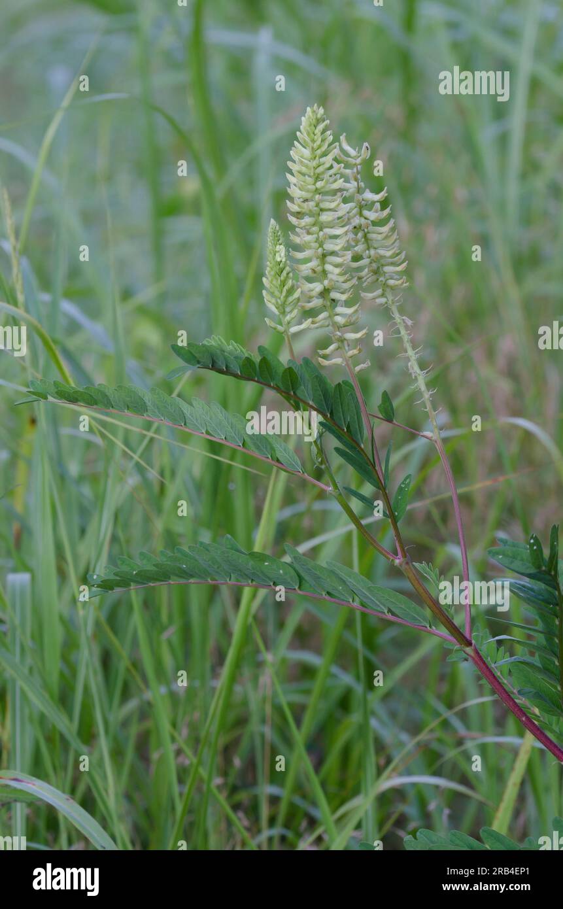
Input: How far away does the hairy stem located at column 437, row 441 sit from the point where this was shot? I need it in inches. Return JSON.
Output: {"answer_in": 20}
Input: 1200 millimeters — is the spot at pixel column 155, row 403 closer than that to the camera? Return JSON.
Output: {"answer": true}
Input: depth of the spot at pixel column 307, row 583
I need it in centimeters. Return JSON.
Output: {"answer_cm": 52}
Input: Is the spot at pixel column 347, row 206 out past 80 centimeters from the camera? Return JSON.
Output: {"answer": false}
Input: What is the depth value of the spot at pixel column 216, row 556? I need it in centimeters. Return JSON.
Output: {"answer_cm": 50}
